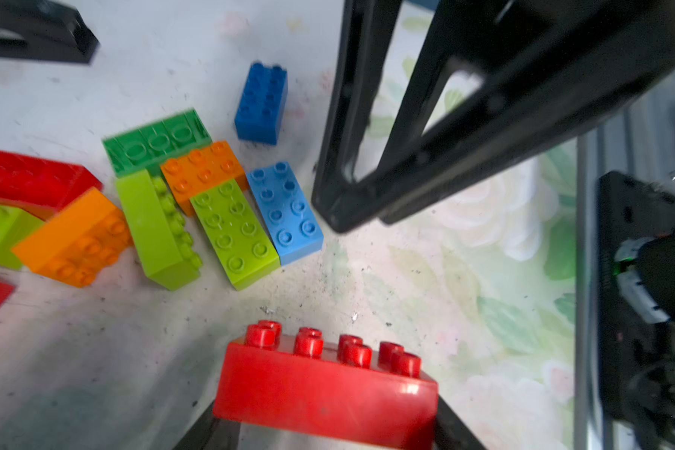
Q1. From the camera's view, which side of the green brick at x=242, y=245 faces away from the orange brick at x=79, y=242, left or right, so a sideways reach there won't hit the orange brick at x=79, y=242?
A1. right

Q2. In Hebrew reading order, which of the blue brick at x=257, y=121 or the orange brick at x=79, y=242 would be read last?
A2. the orange brick

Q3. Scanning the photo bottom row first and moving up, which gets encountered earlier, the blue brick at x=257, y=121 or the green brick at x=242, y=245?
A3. the green brick

